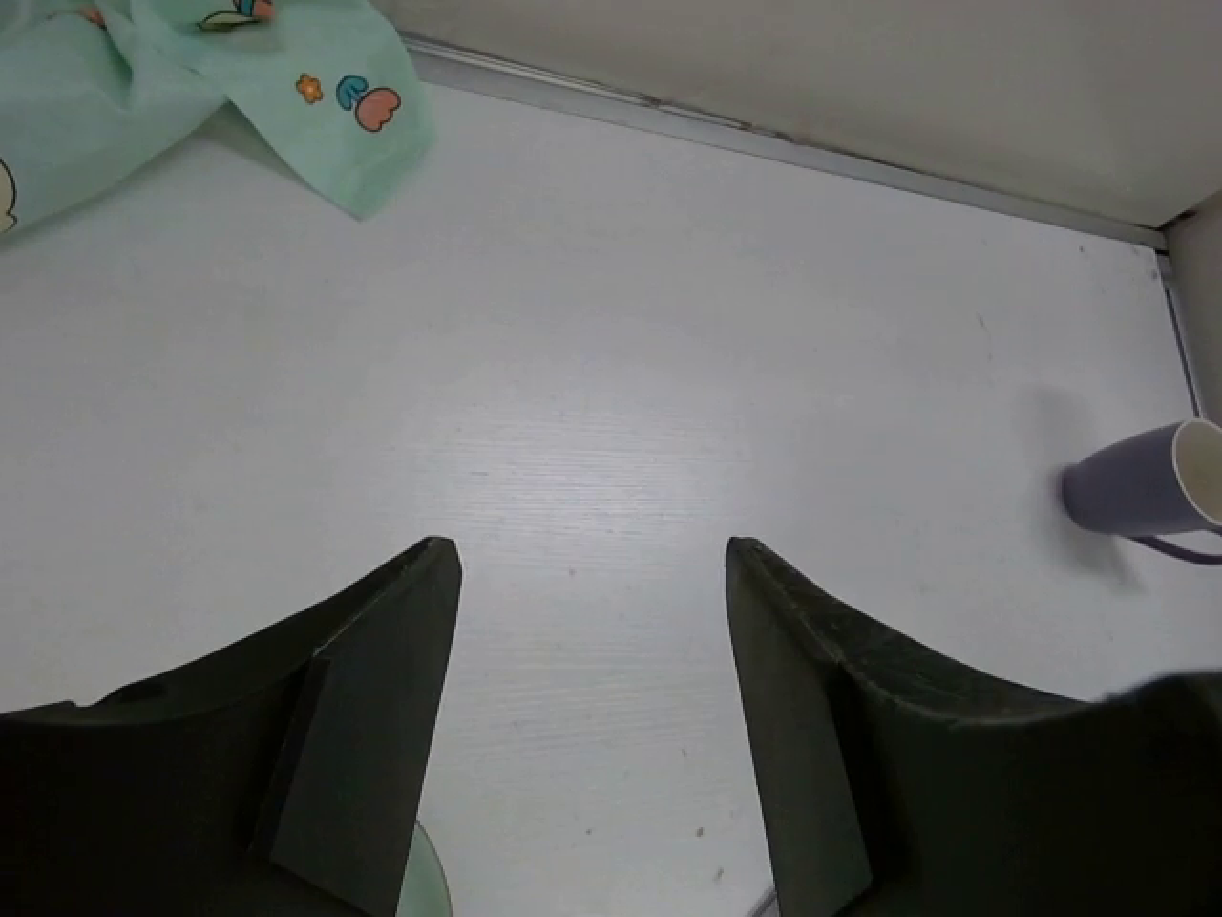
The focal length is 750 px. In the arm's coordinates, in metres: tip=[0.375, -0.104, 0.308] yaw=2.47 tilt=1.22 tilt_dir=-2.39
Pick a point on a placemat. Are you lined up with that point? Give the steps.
Placemat: at (287, 86)
Going straight down, the gripper lands at: (415, 648)
Error right in the picture ~ -0.103 m
Error up in the picture ~ 0.326 m
Picture right, in the arm's axes = (cos(yaw), sin(yaw)) = (cos(2.47), sin(2.47)) = (-0.783, 0.622)
Picture up, in the arm's axes = (-sin(yaw), cos(yaw)) = (-0.622, -0.783)
Move = error right * picture right + error up * picture up = -0.103 * (-0.783, 0.622) + 0.326 * (-0.622, -0.783) = (-0.122, -0.319) m
New position = tip + move = (0.375, -0.104) + (-0.122, -0.319) = (0.253, -0.423) m
Distance to move = sqrt((-0.122)**2 + (-0.319)**2) = 0.342 m
Lined up (within 0.02 m)? 0.342 >= 0.02, so no
